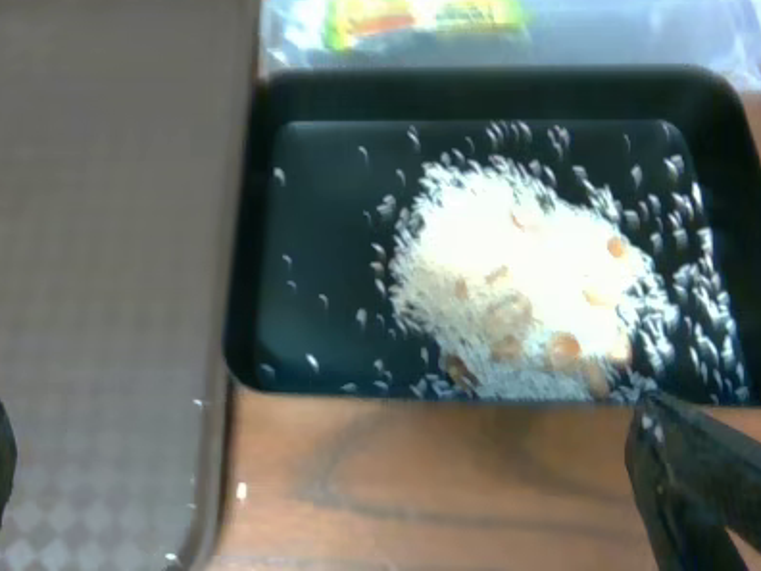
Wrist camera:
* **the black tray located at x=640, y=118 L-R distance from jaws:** Right: 0.20 metres.
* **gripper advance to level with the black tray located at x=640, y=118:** 0.29 metres.
